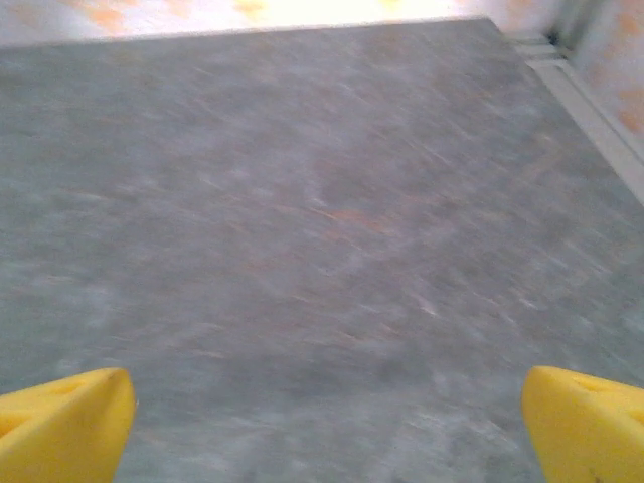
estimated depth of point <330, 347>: 21 cm
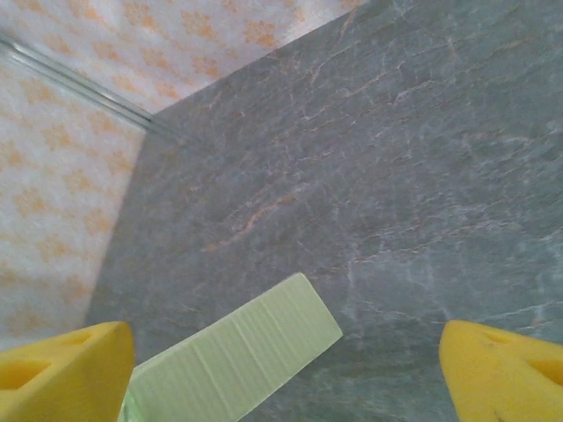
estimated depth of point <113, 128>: 77 cm
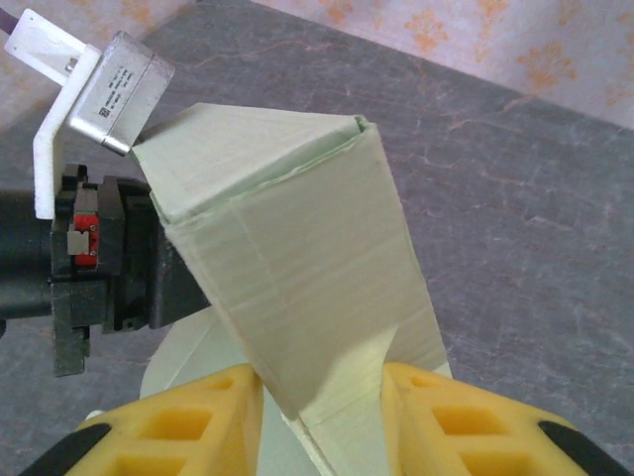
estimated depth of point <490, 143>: 40 cm
